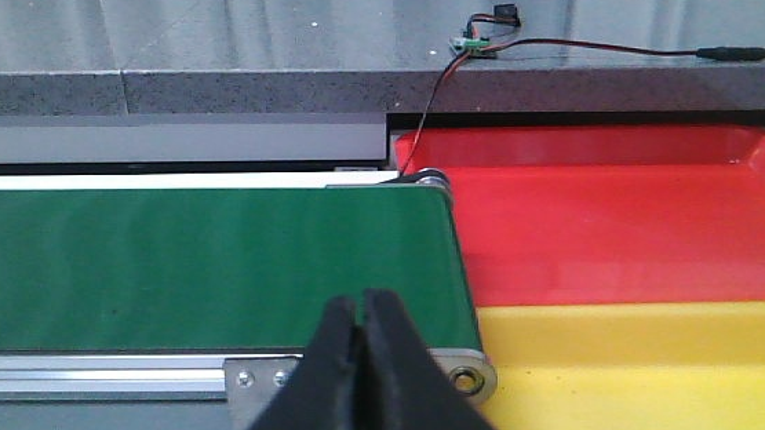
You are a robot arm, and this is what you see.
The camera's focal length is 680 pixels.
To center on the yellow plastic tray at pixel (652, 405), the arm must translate right.
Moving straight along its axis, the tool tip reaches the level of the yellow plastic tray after 18.3 cm.
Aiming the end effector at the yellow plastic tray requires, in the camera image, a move down.
